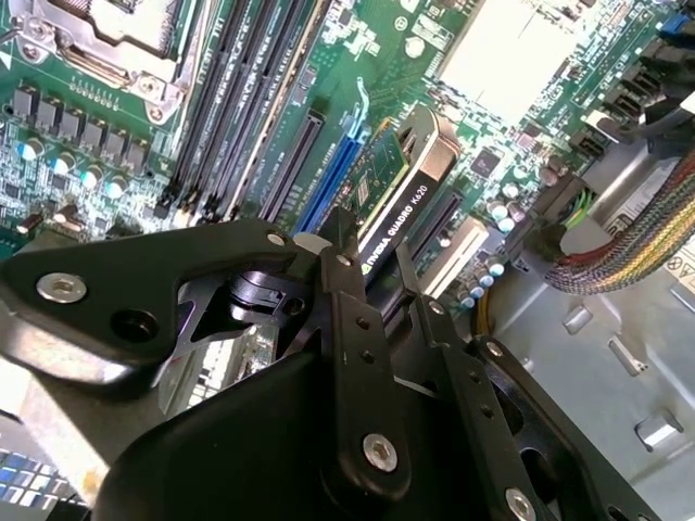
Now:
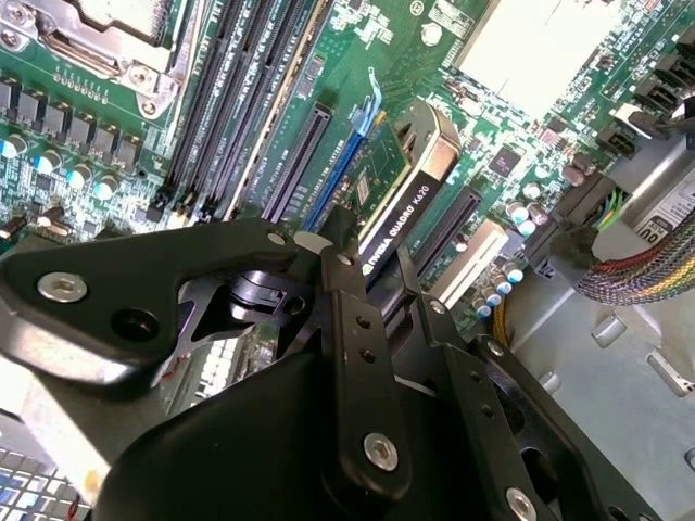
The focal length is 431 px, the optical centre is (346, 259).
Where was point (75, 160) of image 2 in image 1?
[88, 161]
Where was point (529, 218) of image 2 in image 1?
[508, 216]
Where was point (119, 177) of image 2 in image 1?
[129, 177]
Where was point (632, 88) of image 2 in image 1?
[601, 96]
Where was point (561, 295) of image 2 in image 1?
[538, 288]
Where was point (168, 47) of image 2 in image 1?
[174, 59]
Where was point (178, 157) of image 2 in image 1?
[183, 159]
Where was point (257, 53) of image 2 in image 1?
[256, 64]
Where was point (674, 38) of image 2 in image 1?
[638, 51]
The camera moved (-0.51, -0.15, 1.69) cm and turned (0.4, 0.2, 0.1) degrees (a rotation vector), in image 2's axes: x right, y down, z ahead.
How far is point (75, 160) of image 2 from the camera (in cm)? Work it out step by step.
Match in image 1: (88, 161)
Lens distortion: small
With the camera's turn undone = (88, 161) rotated by (-0.4, -0.2, -0.1) degrees = (86, 164)
Parallax in x = 86 − 75 = 11 px
Pixels from centre = 86 − 346 = -260 px
Depth = (focal length × move right − pixels from centre × move ahead) / parallax = (431 × (-0.51) − (-260) × 1.69) / 11 = (-219.81 − (-439.4)) / 11 = 219.59 / 11 = 20.0 cm
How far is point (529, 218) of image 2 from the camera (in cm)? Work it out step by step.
Match in image 1: (508, 216)
Lens distortion: small
With the camera's turn undone = (508, 216) rotated by (-0.4, -0.2, -0.1) degrees = (506, 219)
Parallax in x = 506 − 529 = -23 px
Pixels from centre = 506 − 346 = 160 px
Depth = (focal length × move right − pixels from centre × move ahead) / parallax = (431 × (-0.51) − 160 × 1.69) / (-23) = (-219.81 − 270.4) / (-23) = -490.21 / (-23) = 21.3 cm
